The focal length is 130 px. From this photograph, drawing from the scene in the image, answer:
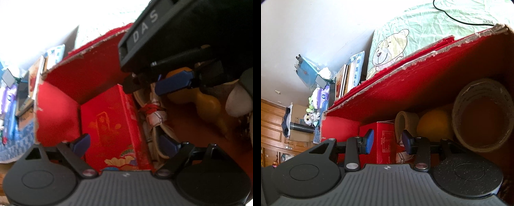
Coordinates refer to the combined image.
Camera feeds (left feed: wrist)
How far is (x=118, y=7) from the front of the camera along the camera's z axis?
1.387ft

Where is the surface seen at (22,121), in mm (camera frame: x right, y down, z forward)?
(-367, 66, 333)

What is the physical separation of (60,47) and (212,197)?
0.59m

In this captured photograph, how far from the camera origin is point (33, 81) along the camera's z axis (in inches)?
13.73

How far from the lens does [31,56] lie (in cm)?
49.1

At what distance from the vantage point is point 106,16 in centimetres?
41.5

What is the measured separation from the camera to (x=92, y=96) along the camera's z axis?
0.760 feet

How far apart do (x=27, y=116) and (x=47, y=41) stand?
0.36m

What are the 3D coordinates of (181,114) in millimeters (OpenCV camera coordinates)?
(86, 17, 186)

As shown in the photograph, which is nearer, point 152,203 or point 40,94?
point 152,203

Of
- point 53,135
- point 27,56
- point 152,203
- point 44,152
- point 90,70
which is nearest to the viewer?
point 152,203

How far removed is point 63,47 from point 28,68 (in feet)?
0.97

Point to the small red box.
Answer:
(111, 127)

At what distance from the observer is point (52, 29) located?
42.2cm

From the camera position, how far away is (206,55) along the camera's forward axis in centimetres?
7.2

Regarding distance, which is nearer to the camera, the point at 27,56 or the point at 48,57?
the point at 48,57

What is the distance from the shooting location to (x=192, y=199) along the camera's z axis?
3.6cm

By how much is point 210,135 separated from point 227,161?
126 millimetres
